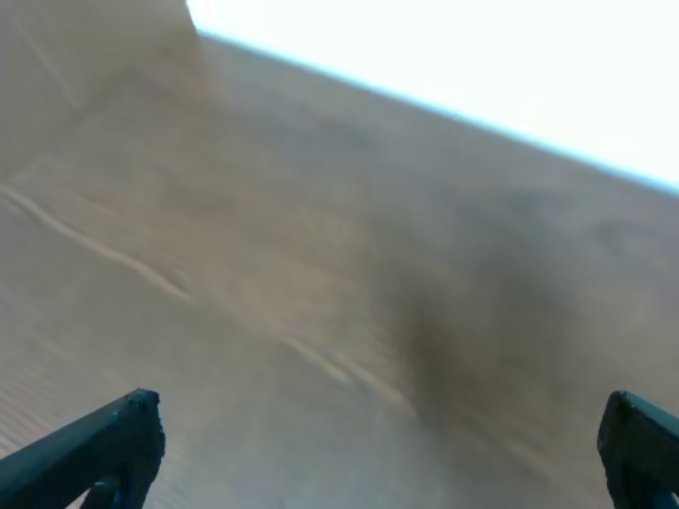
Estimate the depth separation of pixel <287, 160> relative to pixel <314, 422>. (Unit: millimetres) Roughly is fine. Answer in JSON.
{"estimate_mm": 154}
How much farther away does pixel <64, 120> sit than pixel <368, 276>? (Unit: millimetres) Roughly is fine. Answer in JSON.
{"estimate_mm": 136}
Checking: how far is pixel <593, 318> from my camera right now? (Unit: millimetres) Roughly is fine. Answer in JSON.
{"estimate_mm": 397}
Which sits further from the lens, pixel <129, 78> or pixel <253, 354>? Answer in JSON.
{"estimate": "pixel <129, 78>"}
